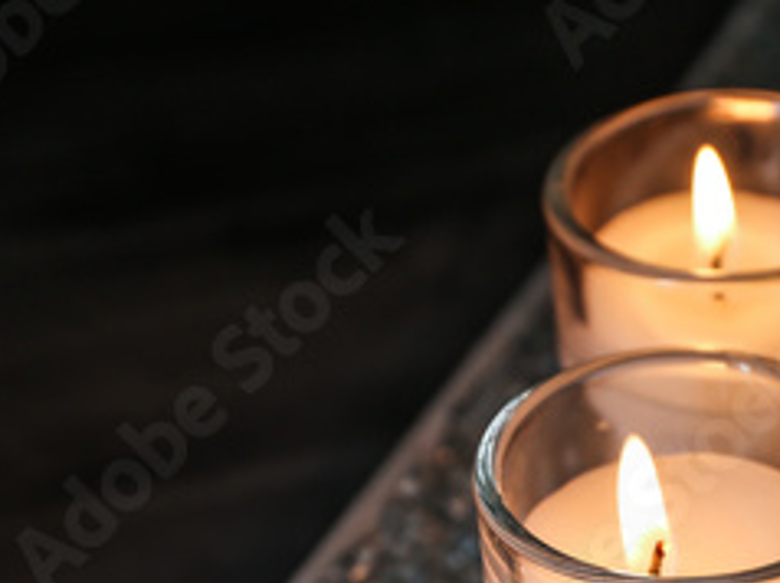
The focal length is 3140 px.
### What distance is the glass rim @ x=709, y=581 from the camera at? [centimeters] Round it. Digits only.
39

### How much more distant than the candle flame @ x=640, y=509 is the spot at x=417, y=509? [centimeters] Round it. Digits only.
10

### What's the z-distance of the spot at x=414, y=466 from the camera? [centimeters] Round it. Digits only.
52

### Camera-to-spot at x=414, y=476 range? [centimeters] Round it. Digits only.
52

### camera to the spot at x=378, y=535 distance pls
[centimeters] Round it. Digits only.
51

